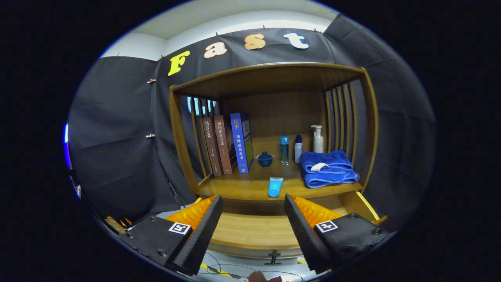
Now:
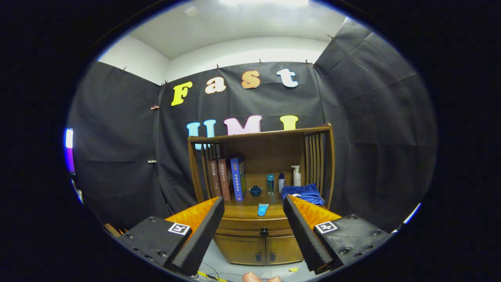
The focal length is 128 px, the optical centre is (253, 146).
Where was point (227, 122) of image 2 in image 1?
hidden
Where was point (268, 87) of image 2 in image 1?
[275, 47]
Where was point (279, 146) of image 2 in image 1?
[294, 103]
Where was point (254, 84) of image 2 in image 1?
[259, 45]
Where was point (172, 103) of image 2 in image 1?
[169, 73]
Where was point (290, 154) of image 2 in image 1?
[308, 112]
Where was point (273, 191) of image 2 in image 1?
[288, 160]
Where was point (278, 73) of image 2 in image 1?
[286, 36]
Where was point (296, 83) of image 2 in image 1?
[306, 45]
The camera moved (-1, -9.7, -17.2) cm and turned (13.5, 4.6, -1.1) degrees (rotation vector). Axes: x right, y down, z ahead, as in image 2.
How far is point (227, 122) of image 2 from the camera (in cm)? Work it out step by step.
In image 1: hidden, so can't triangulate
Depth ≈ 110.4 cm
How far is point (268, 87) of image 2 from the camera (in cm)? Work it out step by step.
In image 1: (275, 47)
Lens distortion: too large to triangulate
Depth ≈ 111.0 cm
